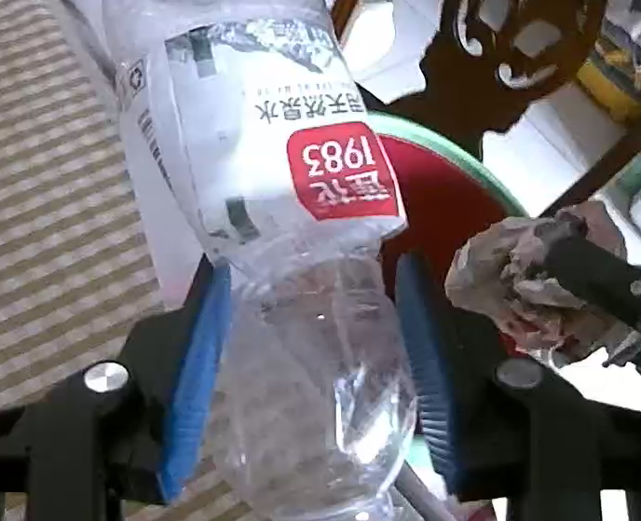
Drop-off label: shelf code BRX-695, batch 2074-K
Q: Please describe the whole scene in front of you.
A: A clear plastic bottle with a white and red label lies between the two jaws of a gripper, beside a checked cloth. Behind it are a red container with a pale green rim and a dark, carved wooden chair. On the right, another black tool is next to some crumpled paper.
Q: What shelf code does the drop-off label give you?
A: BRX-695
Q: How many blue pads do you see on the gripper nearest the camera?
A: Two
Q: How long would a straight line from the point at (73,222) to the newspaper ball at (516,275) be, in millimeters? Return JSON.
A: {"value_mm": 176}
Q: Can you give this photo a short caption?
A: Gripper at a clear plastic bottle
Q: What is the true 3D distance from the spot at (442,172) to the wooden chair at (516,42), in millimeters? Return JSON.
A: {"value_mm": 217}
